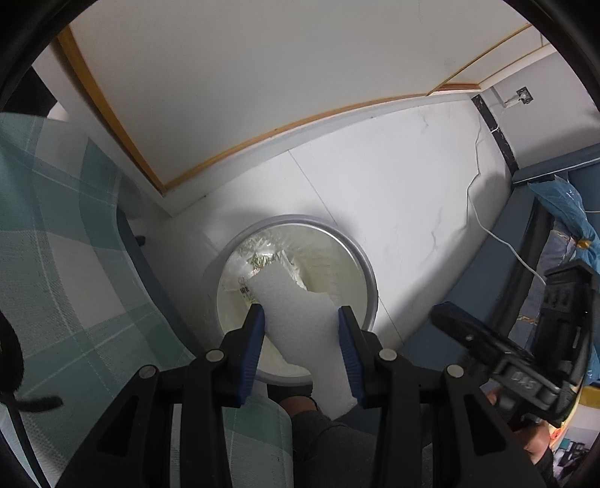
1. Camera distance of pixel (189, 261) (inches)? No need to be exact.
16in.
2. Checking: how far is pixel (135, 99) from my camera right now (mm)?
121mm.
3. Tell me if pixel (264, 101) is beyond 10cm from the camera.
Yep.
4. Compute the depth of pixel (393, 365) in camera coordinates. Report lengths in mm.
65mm.
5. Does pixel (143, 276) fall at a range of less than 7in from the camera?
Nope.
